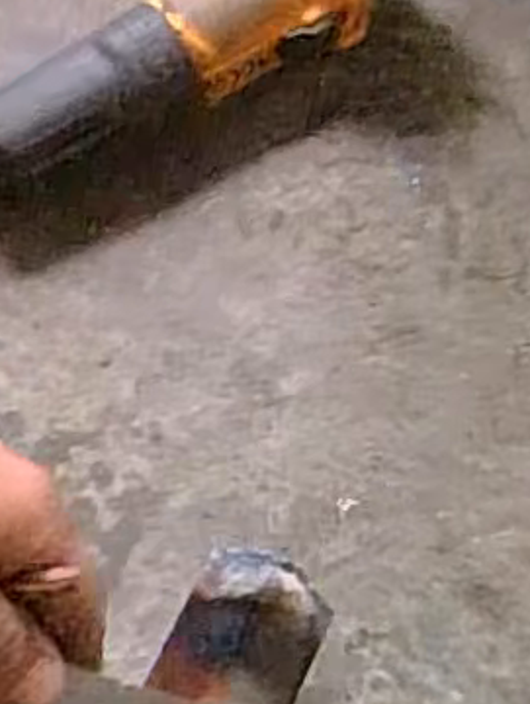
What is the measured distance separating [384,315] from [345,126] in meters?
0.107

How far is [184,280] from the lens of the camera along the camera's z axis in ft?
1.850

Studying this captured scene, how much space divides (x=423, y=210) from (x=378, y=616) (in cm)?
19.9

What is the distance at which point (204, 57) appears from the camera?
1.815ft

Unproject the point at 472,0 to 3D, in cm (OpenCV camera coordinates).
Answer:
(11.8, -20.0, 64.3)

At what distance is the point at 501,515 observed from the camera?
0.514 m

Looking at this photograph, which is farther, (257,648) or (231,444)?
(231,444)

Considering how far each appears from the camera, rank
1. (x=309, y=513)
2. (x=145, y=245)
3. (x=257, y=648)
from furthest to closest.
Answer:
1. (x=145, y=245)
2. (x=309, y=513)
3. (x=257, y=648)

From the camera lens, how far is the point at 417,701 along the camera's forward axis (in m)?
0.484

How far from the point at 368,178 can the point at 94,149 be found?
13.6 cm

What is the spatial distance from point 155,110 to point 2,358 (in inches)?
5.34

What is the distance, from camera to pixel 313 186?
0.580 metres

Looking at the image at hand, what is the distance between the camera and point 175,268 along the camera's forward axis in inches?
22.32

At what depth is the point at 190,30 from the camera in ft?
1.810

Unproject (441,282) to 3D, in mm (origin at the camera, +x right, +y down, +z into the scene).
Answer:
(86, -34, 562)

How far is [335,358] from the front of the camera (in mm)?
546

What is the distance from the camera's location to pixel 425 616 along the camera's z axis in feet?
1.631

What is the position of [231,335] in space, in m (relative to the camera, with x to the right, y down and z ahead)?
(-0.015, -0.008, 0.551)

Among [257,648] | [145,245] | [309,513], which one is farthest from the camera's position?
[145,245]

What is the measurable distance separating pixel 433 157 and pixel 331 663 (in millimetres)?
252

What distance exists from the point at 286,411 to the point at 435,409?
0.068 m

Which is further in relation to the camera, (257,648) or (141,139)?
(141,139)

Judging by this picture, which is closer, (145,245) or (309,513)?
(309,513)
